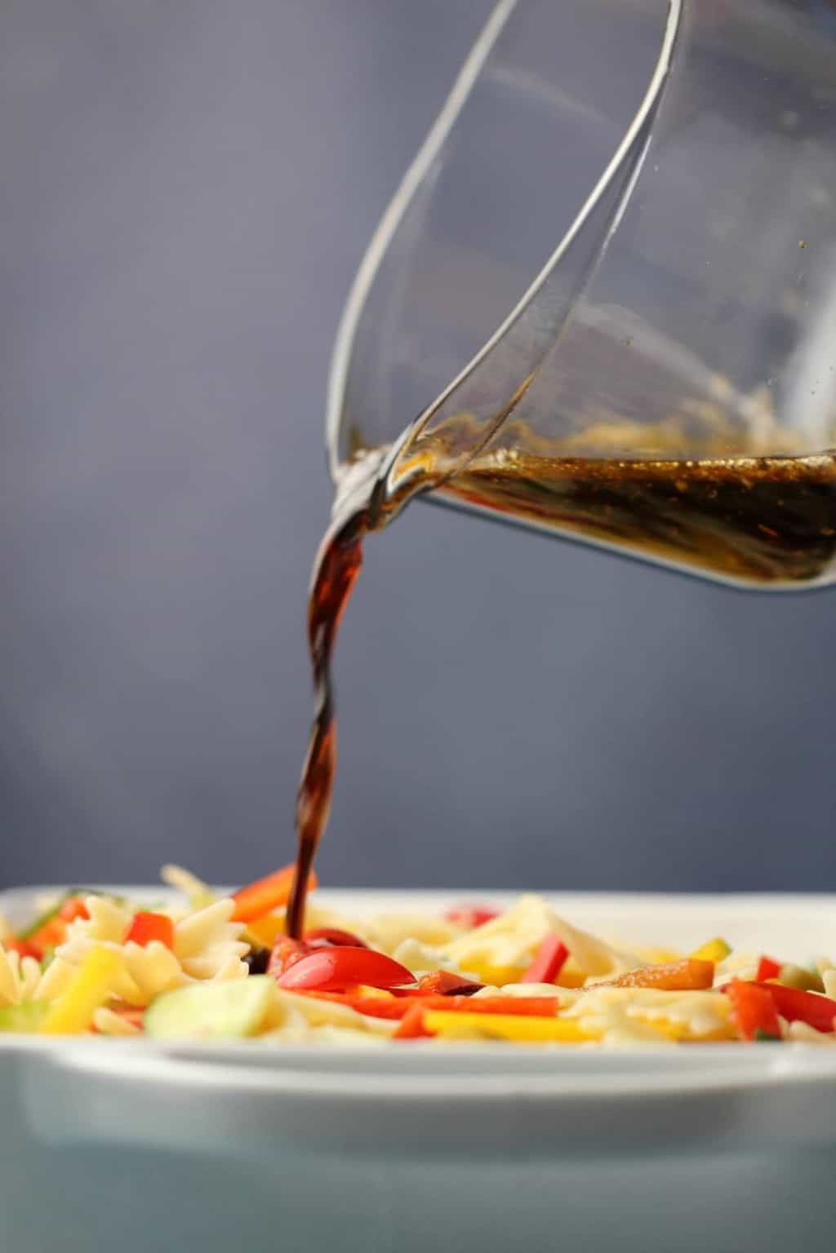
How wide must the gripper open to fit around the orange bell pepper strip at (667, 976)?
Answer: Approx. 0.008 m.
Roughly how far is the yellow bell pepper strip at (507, 1026) from the orange bell pepper strip at (667, 976) in the actual scene?
Answer: Approx. 0.090 m.
